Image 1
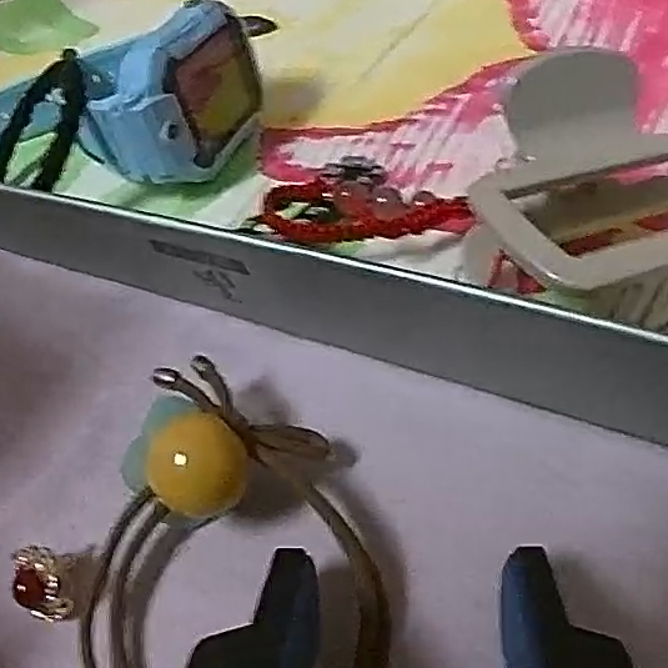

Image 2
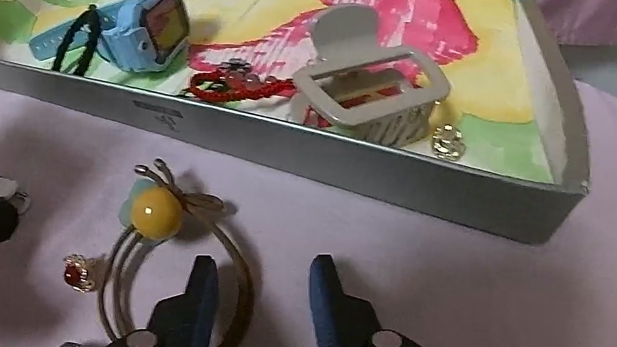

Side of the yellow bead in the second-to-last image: left.
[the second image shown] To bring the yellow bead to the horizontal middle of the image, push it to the right.
